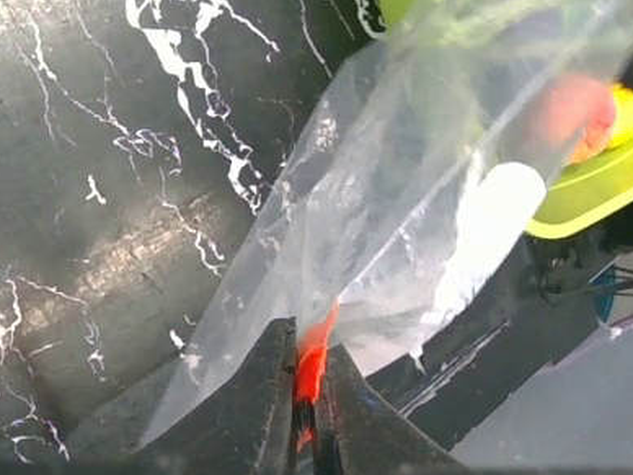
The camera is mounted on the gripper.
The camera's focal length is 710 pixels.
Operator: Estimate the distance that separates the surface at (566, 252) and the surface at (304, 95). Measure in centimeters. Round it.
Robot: 26
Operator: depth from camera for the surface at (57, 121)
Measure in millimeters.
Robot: 348
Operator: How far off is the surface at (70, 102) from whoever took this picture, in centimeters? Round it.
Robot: 35
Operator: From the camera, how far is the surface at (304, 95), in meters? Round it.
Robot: 0.42
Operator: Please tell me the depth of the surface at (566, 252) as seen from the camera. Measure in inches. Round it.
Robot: 22
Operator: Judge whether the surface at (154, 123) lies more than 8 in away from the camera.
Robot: yes
